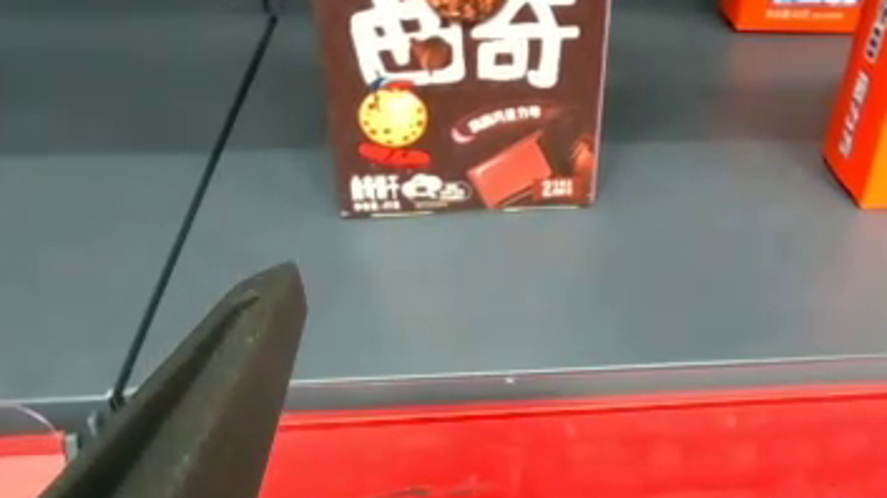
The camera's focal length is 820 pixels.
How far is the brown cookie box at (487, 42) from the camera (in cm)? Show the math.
Actual span ≈ 9.4 cm
Edges: (322, 42), (606, 42)
Apparent span = 606 − 322 = 284 px
Depth = focal length × actual span ÷ apparent span = 820 × 9.4 ÷ 284 = 27.1 cm
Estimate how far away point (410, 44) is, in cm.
26.8
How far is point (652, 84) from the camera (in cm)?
39.6
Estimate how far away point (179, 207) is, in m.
0.30
